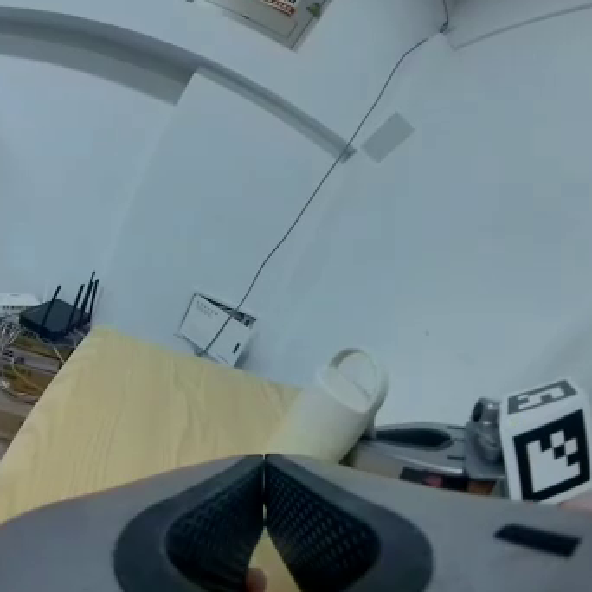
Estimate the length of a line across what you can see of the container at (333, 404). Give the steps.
Physical size: about 5.4 cm
Opposite edges: (303, 391), (361, 435)
Size in the image = sqrt((361 - 303)^2 + (435 - 391)^2) = 73 px
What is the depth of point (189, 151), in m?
0.795
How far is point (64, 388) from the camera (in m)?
0.264
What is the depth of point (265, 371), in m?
1.117
